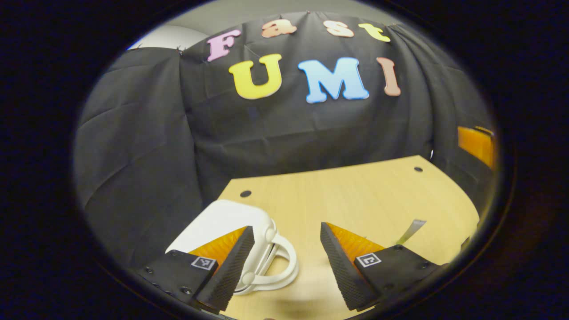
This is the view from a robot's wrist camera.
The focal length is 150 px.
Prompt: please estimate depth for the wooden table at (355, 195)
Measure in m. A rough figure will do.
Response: About 0.52 m.

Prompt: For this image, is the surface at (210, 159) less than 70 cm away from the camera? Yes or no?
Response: No.

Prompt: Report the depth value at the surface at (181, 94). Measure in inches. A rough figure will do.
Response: About 36 in.

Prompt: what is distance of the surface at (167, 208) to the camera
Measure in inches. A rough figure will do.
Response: About 28 in.

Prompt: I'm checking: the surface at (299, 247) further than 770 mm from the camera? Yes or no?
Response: No.

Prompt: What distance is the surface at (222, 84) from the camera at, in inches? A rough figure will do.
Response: About 35 in.

